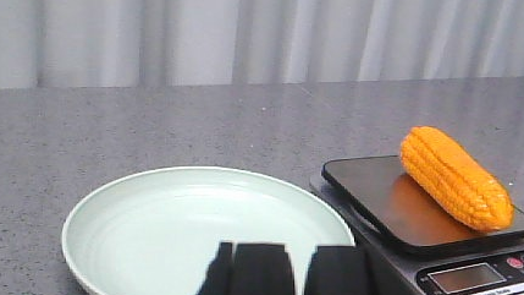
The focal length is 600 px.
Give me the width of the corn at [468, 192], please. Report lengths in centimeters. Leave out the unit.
4.5

